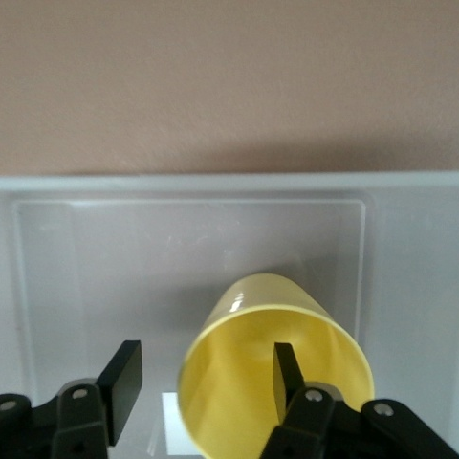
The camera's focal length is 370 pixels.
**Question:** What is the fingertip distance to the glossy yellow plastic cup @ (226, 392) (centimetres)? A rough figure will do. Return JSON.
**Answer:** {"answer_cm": 3}

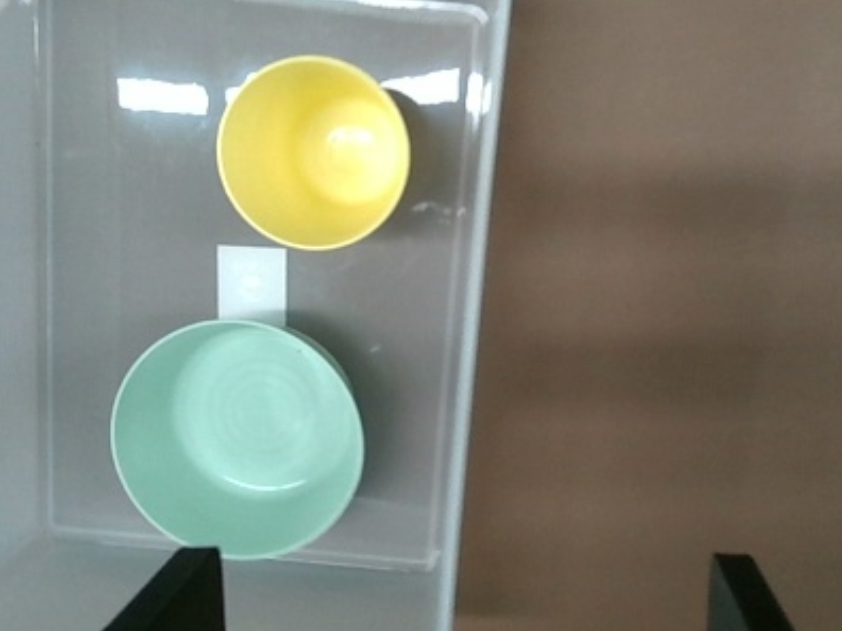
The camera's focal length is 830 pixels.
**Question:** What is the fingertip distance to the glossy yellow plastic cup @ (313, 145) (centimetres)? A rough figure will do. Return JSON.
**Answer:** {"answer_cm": 29}

